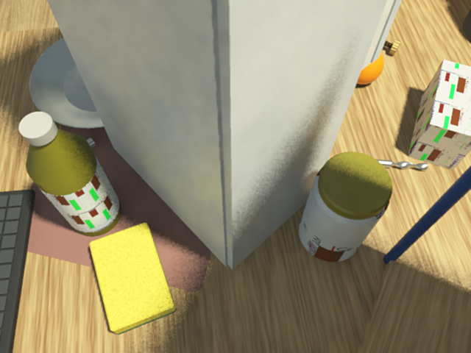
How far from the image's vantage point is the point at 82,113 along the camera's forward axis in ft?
2.09

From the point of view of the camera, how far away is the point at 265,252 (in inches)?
21.35

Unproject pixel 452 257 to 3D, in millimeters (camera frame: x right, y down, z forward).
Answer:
(273, 102, 540)

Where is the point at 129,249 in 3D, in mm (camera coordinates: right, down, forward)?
(-127, 88, 514)

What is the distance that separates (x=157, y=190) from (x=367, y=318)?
0.991ft

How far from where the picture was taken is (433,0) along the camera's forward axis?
2.535 ft

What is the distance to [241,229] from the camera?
438 millimetres

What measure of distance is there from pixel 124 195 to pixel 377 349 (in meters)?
0.36

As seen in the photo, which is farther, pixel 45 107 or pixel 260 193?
pixel 45 107

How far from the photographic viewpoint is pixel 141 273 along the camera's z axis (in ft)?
1.64

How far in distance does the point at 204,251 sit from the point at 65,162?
20.7cm

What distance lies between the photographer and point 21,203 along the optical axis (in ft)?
1.82

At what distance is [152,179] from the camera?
1.784 feet

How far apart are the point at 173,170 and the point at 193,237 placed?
0.14m

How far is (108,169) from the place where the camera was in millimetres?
600

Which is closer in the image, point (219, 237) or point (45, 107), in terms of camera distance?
point (219, 237)

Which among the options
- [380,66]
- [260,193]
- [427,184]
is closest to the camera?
[260,193]

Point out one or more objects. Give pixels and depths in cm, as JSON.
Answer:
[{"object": "bottle", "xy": [70, 176], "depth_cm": 43.0}, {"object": "jar", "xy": [344, 205], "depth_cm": 41.6}]
